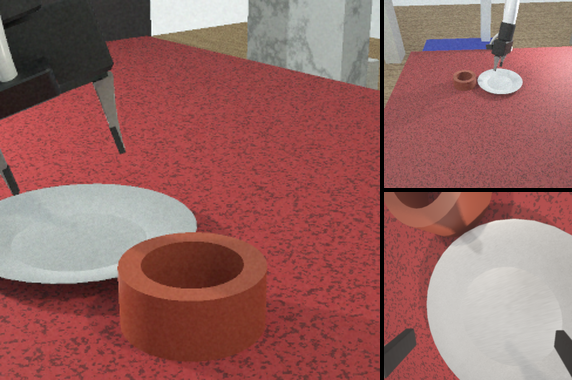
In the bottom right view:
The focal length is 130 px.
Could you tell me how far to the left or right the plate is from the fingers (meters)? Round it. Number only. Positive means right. +0.04
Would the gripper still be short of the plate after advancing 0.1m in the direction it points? nope
